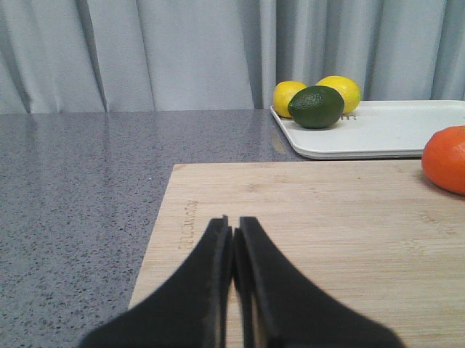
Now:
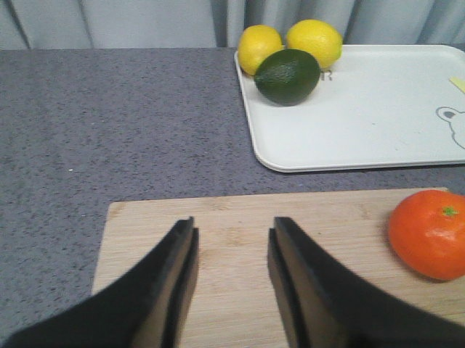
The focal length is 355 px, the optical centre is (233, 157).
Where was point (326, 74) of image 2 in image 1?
[350, 117]
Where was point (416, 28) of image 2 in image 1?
[424, 93]
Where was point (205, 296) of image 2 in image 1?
[259, 204]
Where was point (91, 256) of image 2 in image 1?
[158, 196]
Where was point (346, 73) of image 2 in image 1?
[367, 117]
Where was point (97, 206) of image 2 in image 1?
[162, 175]
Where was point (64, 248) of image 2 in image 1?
[135, 193]
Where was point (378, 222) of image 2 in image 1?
[412, 174]
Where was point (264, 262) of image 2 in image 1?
[310, 190]
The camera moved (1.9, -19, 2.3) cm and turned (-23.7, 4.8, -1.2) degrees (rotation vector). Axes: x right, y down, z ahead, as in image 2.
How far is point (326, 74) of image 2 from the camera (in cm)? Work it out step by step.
In image 1: (350, 117)
Lens distortion: small
Without the rotation = (350, 117) rotated by (23.7, -4.8, 1.2) degrees = (334, -43)
Parallax in y = -43 - 74 = -117 px
Pixels from centre = -43 - 157 = -200 px
Depth = (focal length * move down - pixels from centre * move ahead) / parallax = (355 * (-19) - (-200) * 2.3) / (-117) = (-6745 - (-460)) / (-117) = -6285 / (-117) = 53.7 cm
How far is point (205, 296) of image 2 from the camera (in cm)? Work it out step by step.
In image 1: (259, 204)
Lens distortion: small
Without the rotation = (259, 204) rotated by (23.7, -4.8, 1.2) degrees = (230, 54)
Parallax in y = 54 - 296 = -242 px
Pixels from centre = 54 - 157 = -103 px
Depth = (focal length * move down - pixels from centre * move ahead) / parallax = (355 * (-19) - (-103) * 2.3) / (-242) = (-6745 - (-236.9)) / (-242) = -6508.1 / (-242) = 26.9 cm
